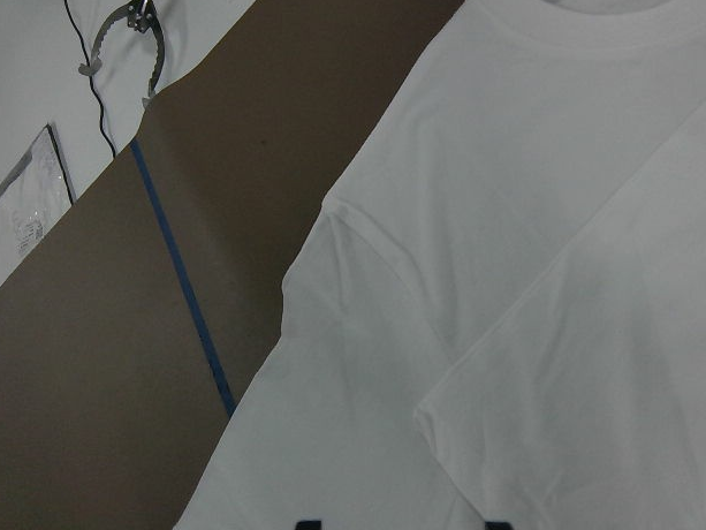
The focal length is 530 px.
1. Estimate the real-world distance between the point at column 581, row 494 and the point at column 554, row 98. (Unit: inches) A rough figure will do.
I get 8 inches.
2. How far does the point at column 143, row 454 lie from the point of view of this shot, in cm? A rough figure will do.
Around 43 centimeters.
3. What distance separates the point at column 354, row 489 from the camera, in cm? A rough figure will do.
Somewhere near 33 centimeters.
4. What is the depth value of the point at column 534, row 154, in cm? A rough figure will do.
It's about 30 centimeters away.
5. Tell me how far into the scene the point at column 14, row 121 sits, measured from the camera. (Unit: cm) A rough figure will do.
Depth: 85 centimeters.
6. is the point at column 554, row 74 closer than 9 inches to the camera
no
